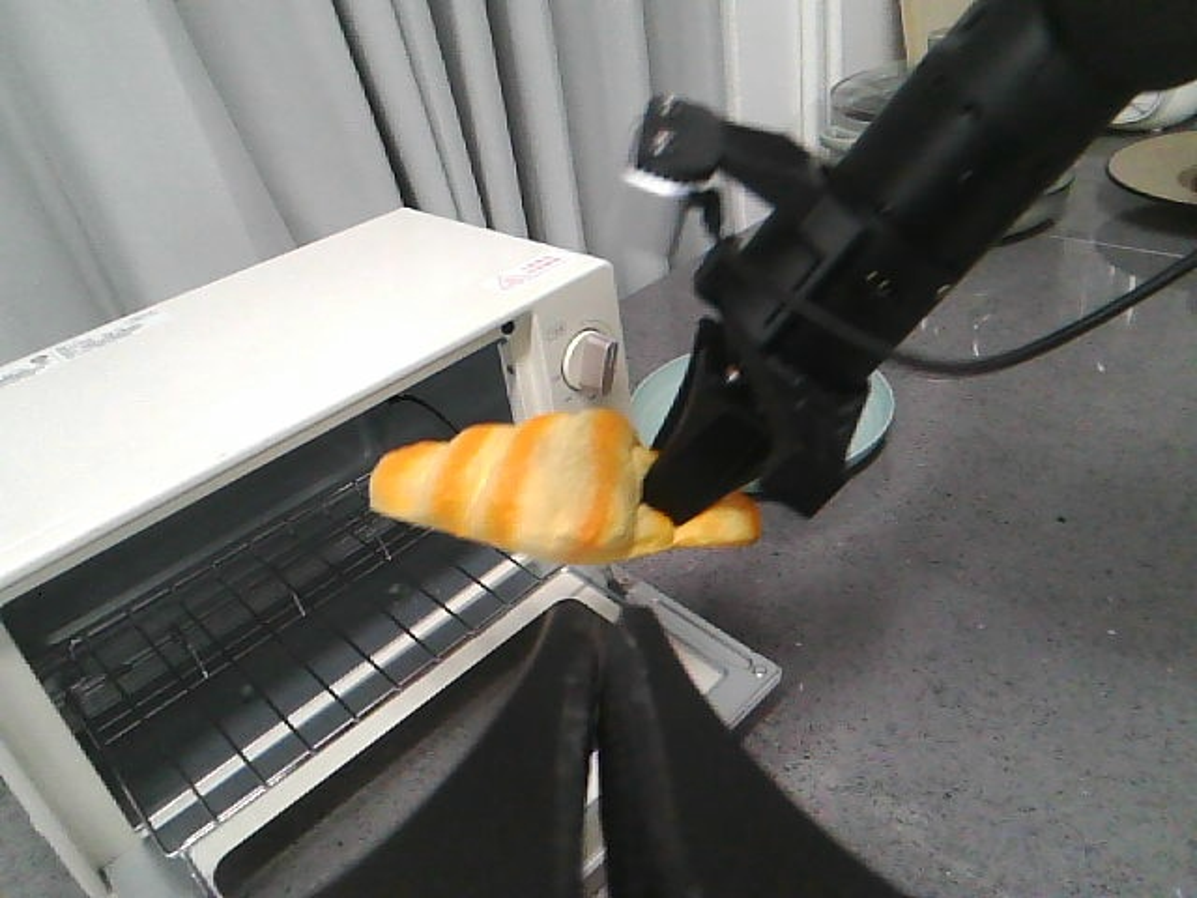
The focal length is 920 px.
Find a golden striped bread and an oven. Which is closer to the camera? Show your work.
Golden striped bread: pixel (543, 487), depth ≈ 32.8 cm
Oven: pixel (210, 459), depth ≈ 38.0 cm
Comparison: 32.8 < 38.0
Answer: golden striped bread
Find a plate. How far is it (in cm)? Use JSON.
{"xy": [655, 393], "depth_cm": 73.7}
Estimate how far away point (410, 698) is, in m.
0.473
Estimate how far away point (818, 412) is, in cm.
31.4
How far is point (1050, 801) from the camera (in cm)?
42.2
